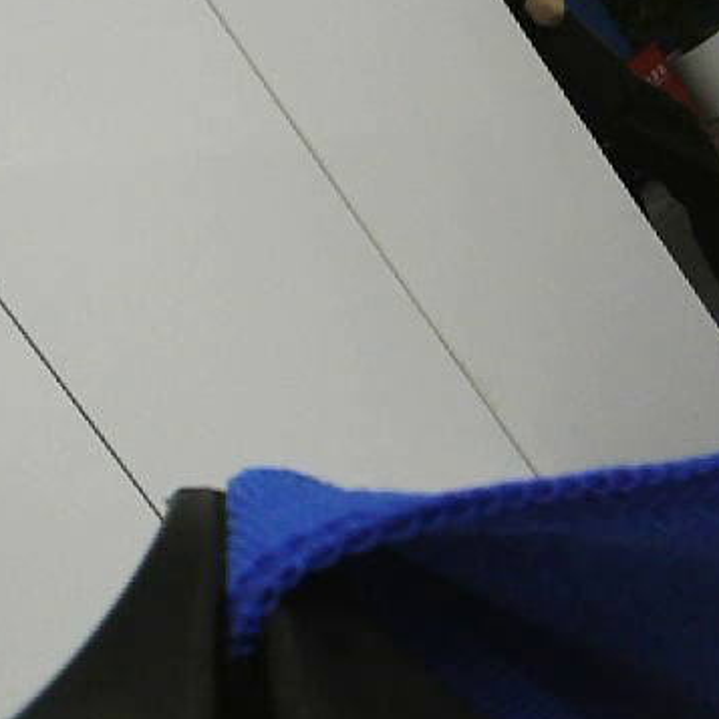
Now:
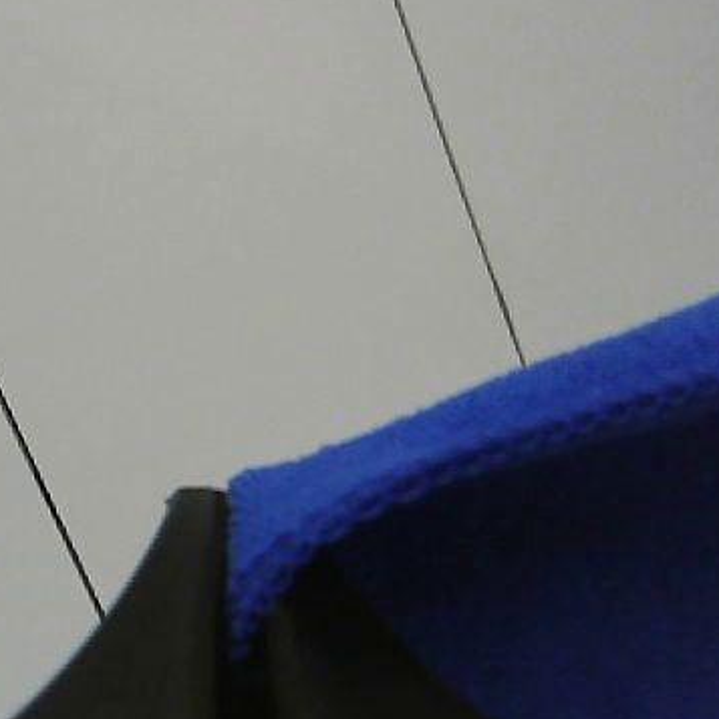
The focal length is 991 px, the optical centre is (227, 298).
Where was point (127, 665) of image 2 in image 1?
on the gripper
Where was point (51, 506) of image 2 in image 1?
out of view
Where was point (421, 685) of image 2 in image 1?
on the gripper
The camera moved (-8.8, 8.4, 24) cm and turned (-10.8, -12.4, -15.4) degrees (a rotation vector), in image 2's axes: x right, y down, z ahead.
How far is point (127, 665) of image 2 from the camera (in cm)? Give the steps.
Match in image 1: it moves with the camera, so can't triangulate
Depth ≈ 7.9 cm
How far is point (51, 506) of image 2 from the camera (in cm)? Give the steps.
Match in image 1: out of view, so can't triangulate
Depth ≈ 55.3 cm
